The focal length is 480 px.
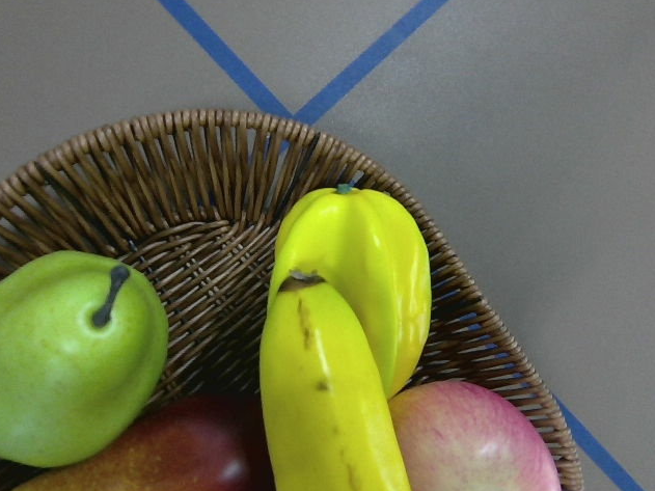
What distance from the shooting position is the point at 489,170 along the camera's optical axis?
0.270 meters

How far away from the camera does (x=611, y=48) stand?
0.292 metres

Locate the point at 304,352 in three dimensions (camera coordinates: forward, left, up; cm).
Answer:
(13.9, 0.7, -3.1)

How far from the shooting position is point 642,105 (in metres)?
0.296

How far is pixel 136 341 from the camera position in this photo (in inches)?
6.06

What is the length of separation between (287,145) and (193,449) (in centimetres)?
12.9

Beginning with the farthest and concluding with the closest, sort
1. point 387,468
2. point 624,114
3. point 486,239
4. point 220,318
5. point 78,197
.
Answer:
point 624,114
point 486,239
point 220,318
point 78,197
point 387,468

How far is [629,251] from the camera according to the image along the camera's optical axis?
289 millimetres

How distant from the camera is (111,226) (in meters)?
0.205

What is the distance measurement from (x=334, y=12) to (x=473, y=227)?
13.9 cm

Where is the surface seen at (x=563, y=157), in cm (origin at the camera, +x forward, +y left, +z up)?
(28.1, -13.9, 5.2)

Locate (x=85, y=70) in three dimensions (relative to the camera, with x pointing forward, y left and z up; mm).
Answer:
(225, 114, 83)

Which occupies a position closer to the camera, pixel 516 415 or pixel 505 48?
pixel 516 415

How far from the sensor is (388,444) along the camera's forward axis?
13.4 cm

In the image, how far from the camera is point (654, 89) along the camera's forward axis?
0.298 metres

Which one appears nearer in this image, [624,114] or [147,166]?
[147,166]

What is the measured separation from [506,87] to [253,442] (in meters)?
0.233

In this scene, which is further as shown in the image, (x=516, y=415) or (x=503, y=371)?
(x=503, y=371)

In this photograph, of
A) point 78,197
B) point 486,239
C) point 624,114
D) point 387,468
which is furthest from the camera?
point 624,114

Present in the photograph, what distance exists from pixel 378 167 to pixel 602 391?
19.6cm

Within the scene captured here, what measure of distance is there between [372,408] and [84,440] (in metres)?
0.092

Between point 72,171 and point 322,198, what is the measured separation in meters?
0.098

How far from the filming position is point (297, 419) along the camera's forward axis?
13.4 centimetres
